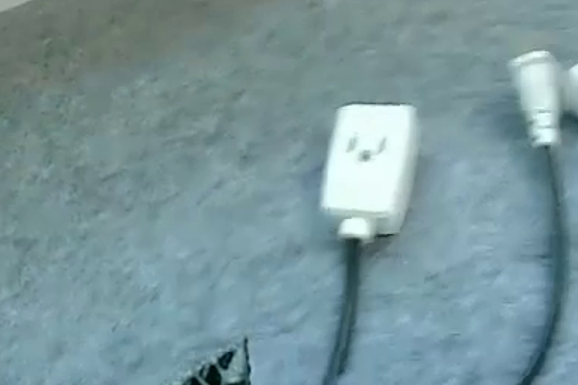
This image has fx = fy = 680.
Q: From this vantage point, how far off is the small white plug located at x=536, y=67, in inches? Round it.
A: 10
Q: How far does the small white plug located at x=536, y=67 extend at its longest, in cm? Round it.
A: 4
